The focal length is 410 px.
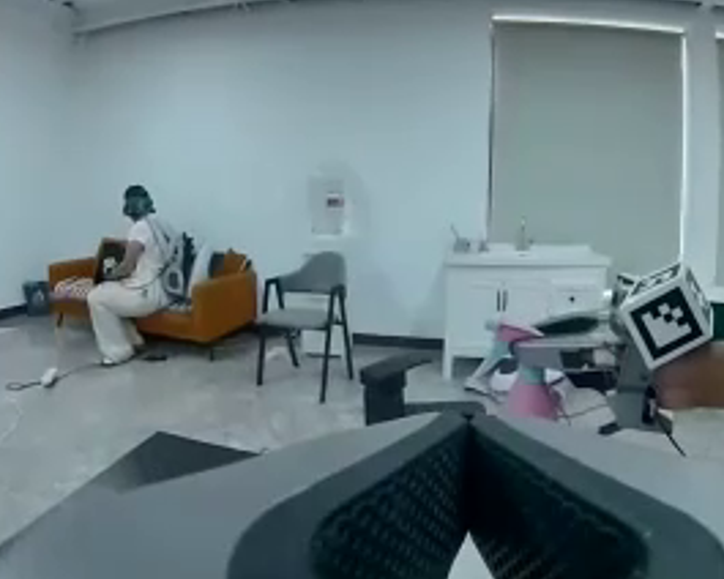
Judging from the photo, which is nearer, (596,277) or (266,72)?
(596,277)

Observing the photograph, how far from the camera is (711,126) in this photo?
2259 mm

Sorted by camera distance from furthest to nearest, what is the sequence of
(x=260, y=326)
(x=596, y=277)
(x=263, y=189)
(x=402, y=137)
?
(x=263, y=189)
(x=402, y=137)
(x=260, y=326)
(x=596, y=277)

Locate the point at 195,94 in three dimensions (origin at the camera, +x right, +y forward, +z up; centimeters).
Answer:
(-158.0, 352.3, 167.3)

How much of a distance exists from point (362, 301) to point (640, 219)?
236.1cm

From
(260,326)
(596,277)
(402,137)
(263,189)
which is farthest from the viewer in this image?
(263,189)

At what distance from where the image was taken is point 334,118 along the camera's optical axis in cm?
318.9

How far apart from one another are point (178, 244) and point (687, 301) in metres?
3.348

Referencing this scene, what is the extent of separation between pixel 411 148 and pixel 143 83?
273.3cm

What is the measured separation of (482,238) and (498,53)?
58.68 inches

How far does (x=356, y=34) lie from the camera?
2988 millimetres

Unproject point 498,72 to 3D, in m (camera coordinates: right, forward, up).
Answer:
(0.990, 2.756, 1.674)

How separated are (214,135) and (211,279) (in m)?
1.283

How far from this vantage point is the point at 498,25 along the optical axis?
2670 mm

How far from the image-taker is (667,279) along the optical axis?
30.7 centimetres

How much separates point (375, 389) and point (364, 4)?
3387 mm

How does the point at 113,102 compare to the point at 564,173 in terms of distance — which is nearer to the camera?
the point at 564,173

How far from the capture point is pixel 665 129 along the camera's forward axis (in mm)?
2452

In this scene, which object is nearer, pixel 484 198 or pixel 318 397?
pixel 318 397

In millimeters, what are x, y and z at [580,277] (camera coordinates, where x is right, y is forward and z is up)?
(1370, 2376, 43)

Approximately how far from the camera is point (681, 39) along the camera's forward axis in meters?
2.217

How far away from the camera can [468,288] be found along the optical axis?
8.538ft

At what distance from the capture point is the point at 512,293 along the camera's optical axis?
8.300 feet
